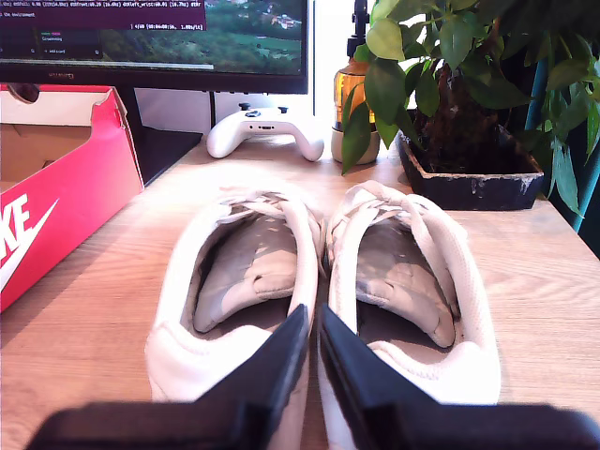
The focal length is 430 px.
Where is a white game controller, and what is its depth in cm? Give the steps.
Location: (247, 124)
Edges: (212, 130), (320, 133)
Apparent span = sqrt((320 - 212)^2 + (133 - 130)^2) = 108 px
True span ≈ 14.2 cm
Depth = focal length * true span / apparent span = 430 * 14.2 / 108 = 56.5 cm
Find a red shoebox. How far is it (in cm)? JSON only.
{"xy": [69, 171], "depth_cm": 35.8}
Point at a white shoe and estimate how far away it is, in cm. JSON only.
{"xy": [422, 278], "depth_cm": 25.5}
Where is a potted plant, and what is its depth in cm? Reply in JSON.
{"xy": [463, 161], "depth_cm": 48.4}
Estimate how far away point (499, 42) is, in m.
0.386
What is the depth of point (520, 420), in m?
0.054
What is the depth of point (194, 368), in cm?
17.8
